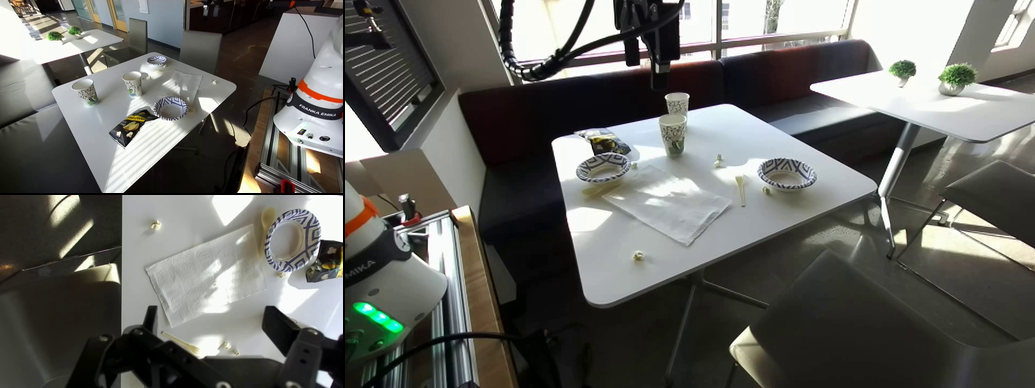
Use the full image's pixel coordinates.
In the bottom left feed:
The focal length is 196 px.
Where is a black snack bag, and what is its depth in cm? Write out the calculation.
Position in the image: (328, 260)
Endpoints: (323, 240), (323, 280)
Size in pixels = 280 - 240 = 40 px
Actual size: about 11.1 cm
Depth = focal length * actual size / size in pixels = 196 * 11.1 / 40 = 54.4 cm
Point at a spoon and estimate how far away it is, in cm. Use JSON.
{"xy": [268, 219], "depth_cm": 48.0}
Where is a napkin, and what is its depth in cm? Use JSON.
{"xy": [198, 278], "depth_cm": 50.4}
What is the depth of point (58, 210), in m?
1.067
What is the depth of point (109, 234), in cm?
115.6
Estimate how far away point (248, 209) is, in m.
0.467
